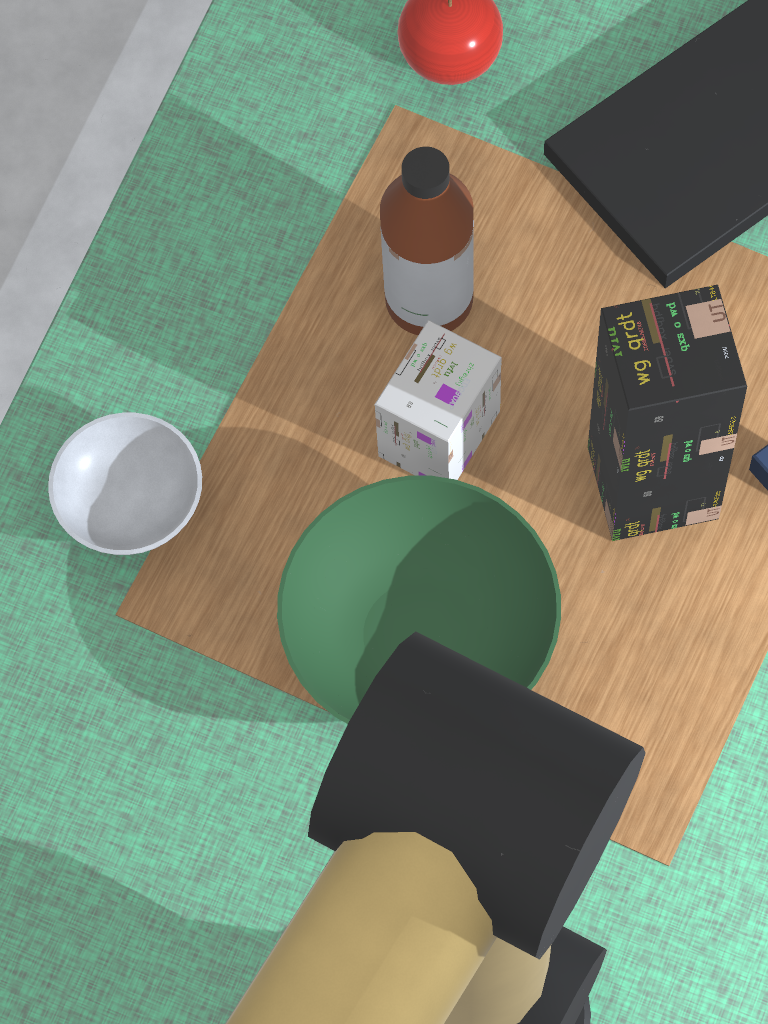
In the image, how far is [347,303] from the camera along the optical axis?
1937 mm

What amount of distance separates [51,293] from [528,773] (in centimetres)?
176.5

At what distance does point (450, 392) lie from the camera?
181.6cm

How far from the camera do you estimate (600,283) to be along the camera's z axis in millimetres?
1938

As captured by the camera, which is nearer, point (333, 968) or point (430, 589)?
point (333, 968)

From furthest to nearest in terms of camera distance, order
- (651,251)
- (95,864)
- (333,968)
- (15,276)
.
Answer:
(15,276) > (651,251) > (95,864) > (333,968)

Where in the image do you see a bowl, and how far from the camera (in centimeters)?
(125, 483), 188.7 centimeters

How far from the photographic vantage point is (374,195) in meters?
1.968

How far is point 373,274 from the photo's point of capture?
6.381 ft

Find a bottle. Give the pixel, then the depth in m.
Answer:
(427, 244), 1.807 m

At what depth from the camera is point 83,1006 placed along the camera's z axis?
1760 millimetres

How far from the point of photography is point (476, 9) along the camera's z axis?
6.397 feet

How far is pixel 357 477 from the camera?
6.195 feet

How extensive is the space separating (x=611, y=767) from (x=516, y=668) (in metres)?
0.559

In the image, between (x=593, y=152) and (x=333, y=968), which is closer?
(x=333, y=968)

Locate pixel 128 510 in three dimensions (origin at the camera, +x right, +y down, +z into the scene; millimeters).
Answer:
(-168, -1, 1879)

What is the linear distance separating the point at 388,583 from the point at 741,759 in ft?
0.833

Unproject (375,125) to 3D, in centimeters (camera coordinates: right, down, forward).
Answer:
(-0.6, -27.0, 199.1)

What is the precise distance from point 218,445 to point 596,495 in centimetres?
25.3
